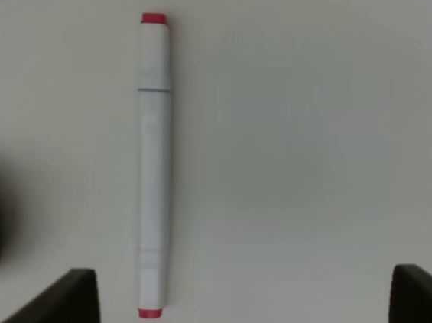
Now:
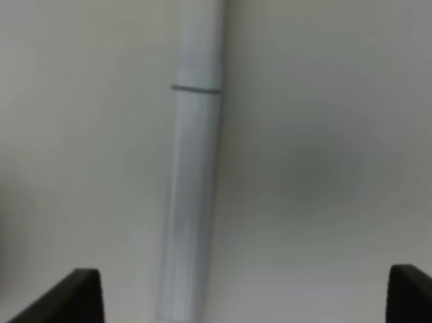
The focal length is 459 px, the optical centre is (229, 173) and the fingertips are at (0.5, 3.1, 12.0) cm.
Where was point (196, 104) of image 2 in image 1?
[153, 101]
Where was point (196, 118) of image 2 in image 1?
[154, 113]
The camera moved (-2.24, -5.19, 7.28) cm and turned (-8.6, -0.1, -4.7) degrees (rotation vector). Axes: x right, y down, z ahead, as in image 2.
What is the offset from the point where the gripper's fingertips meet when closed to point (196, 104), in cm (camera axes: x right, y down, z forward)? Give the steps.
Match in image 1: (153, 101)
Lens distortion: small
Corrected for the turn = (153, 101) rotated by (8.6, 0.1, 4.7) degrees = (160, 22)
Parallax in y = 22 − 104 = -82 px
Pixels from centre = 22 − 173 = -151 px
Depth = (focal length × move down − pixels from centre × move ahead) / parallax = (459 × (-5.19) − (-151) × 7.28) / (-82) = (-2382.21 − (-1099.28)) / (-82) = -1282.93 / (-82) = 15.6 cm
Right of the camera = (x − centre x) × depth / focal length = (196 − 229) × 15.6 / 459 = -1.1 cm
Down from the camera = (y − centre y) × depth / focal length = (104 − 173) × 15.6 / 459 = -2.3 cm
From the fingertips = (right, down, depth) − fingertips = (-1.1, -2.3, 15.6) − (0.5, 3.1, 12.0) = (-1.6, -5.4, 3.6) cm
Is that point where the fingertips would close? no
